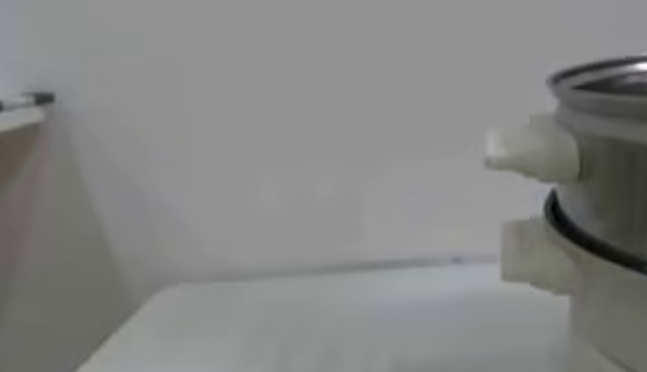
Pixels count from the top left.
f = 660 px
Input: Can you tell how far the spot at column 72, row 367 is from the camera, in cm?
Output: The camera is 87.5 cm from the spot at column 72, row 367.
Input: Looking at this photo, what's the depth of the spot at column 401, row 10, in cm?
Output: The depth is 68.0 cm.
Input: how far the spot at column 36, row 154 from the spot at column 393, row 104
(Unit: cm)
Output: I get 41.9 cm.
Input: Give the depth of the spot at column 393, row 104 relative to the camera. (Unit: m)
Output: The camera is 0.705 m from the spot at column 393, row 104.
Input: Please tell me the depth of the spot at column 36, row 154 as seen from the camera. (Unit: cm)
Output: The spot at column 36, row 154 sits about 80.6 cm away.
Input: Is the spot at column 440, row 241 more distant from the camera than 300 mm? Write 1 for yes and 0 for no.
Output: 1
